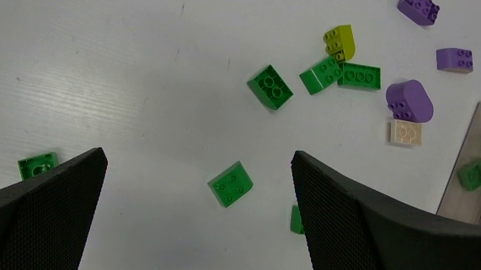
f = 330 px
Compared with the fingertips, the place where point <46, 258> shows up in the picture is lower.
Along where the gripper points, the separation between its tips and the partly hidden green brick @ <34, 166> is 8.1 centimetres.
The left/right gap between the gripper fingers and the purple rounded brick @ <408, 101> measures 27.3 centimetres to the right.
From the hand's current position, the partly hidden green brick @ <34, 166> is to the left.
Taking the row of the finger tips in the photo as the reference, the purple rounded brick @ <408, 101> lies above it.
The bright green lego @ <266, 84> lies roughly 27.0 centimetres from the fingertips.
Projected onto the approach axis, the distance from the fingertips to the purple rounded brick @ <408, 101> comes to 22.0 centimetres.
